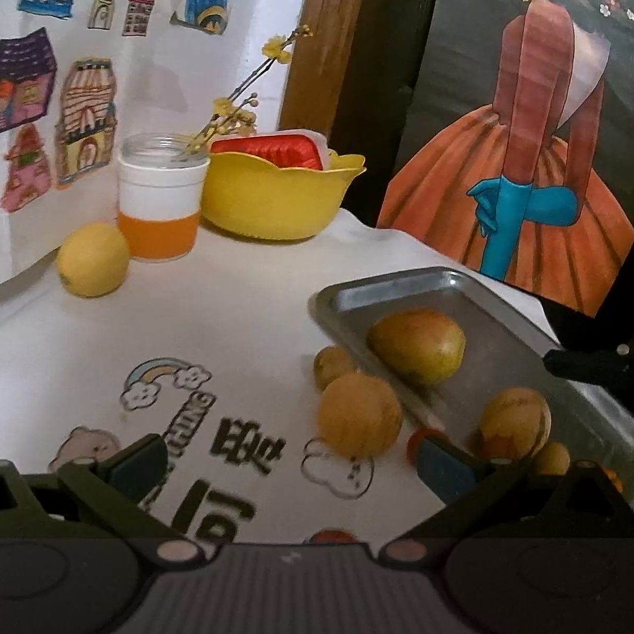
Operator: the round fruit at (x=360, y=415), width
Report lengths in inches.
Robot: 1.8
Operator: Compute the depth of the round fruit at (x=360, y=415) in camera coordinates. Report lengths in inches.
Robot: 7.5
